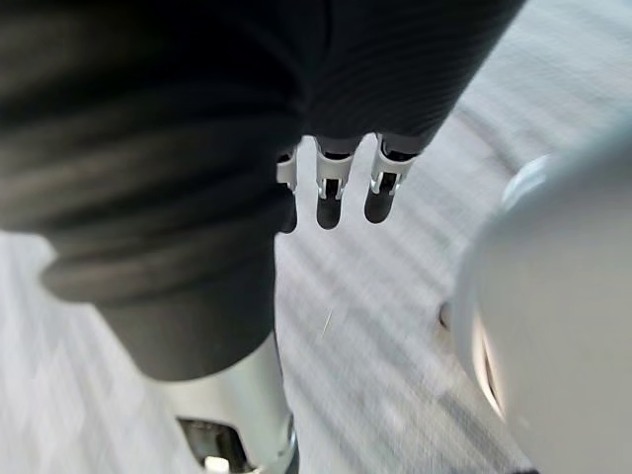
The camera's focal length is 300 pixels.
Query: Please identify which of point (497, 366) and point (539, 349) is nearest the camera. Tell me briefly.
Result: Point (539, 349).
Query: Please identify which of point (78, 363) and point (61, 222) is nearest the camera. Tell me briefly.
Result: Point (61, 222).
Query: Please identify which of point (52, 118) and point (454, 127) is nearest the camera. Tell me briefly.
Result: Point (52, 118).
